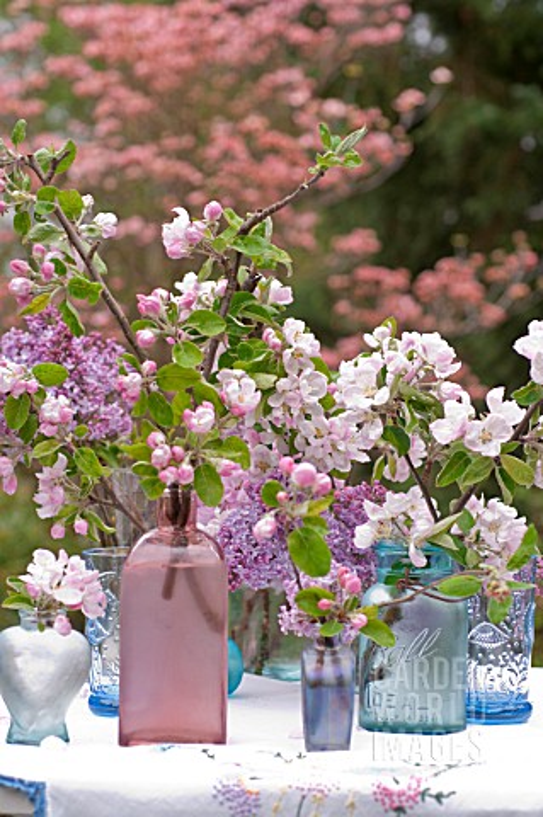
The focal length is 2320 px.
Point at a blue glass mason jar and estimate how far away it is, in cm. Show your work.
Pixel: (416, 652)
Edges: (404, 545), (414, 732)
Apparent size = sqrt((414 - 404)^2 + (732 - 545)^2) = 187 px
Physical size ≈ 16.5 cm
Depth = focal length * physical size / apparent size = 2320 * 16.5 / 187 = 204.7 cm
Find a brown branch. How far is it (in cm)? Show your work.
Pixel: (91, 266)
Edges: (29, 155), (143, 361)
Apparent size = sqrt((143 - 29)^2 + (361 - 155)^2) = 235 px
Physical size ≈ 21.5 cm
Depth = focal length * physical size / apparent size = 2320 * 21.5 / 235 = 212.3 cm
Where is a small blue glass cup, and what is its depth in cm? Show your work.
Pixel: (106, 632)
Edges: (102, 715), (108, 548)
Apparent size = sqrt((108 - 102)^2 + (715 - 548)^2) = 167 px
Physical size ≈ 15.8 cm
Depth = focal length * physical size / apparent size = 2320 * 15.8 / 167 = 219.5 cm
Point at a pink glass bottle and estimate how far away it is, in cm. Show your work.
Pixel: (174, 634)
Edges: (171, 742), (177, 487)
Apparent size = sqrt((177 - 171)^2 + (742 - 487)^2) = 255 px
Physical size ≈ 21.9 cm
Depth = focal length * physical size / apparent size = 2320 * 21.9 / 255 = 199.2 cm
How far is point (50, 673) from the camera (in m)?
2.005
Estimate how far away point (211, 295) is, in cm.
216.1
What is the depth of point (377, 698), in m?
2.056
